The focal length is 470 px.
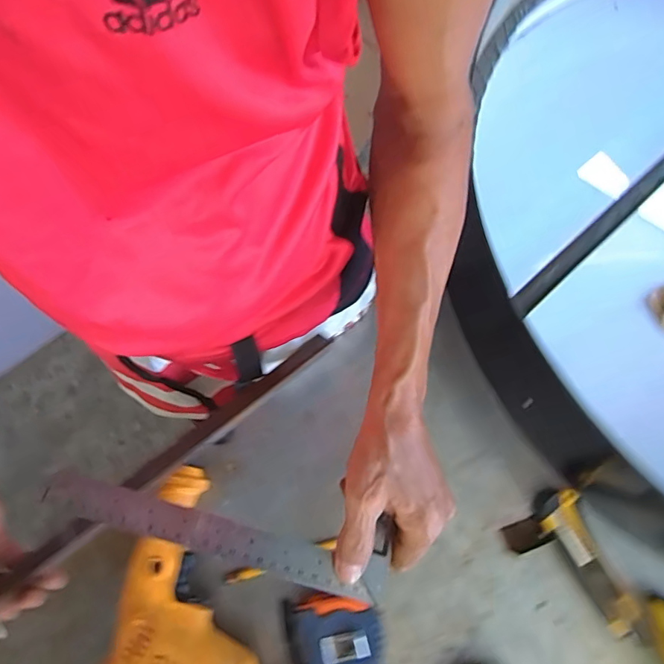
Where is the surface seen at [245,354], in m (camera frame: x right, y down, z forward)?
(-0.079, 0.020, 0.423)

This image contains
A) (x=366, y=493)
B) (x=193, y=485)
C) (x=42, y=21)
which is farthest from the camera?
(x=193, y=485)

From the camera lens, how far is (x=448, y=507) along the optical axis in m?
0.325

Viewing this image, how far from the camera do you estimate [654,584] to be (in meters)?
0.487

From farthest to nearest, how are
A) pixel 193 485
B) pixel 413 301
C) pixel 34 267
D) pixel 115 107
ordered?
pixel 193 485
pixel 413 301
pixel 34 267
pixel 115 107

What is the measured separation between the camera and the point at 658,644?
1.475ft

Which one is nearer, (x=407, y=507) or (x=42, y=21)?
(x=42, y=21)

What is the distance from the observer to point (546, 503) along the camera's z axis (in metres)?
0.488

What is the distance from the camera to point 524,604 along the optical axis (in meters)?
0.468

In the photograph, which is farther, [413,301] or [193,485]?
[193,485]

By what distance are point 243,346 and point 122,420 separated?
103.8 centimetres

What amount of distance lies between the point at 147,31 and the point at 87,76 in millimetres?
30

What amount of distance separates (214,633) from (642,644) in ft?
1.369

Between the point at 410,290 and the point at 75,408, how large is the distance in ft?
4.111

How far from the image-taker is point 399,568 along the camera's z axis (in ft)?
1.086

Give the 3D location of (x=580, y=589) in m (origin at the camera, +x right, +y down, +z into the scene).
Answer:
(0.250, 0.260, 0.467)

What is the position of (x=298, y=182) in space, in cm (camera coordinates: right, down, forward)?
(-2.1, -9.4, 29.2)

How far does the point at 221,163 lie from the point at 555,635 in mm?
524

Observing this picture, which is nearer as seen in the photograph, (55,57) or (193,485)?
(55,57)

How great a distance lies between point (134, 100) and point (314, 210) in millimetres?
153

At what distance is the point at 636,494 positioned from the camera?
0.495 meters

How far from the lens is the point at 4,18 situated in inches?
5.89

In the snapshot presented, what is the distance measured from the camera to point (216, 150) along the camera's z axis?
0.238 m
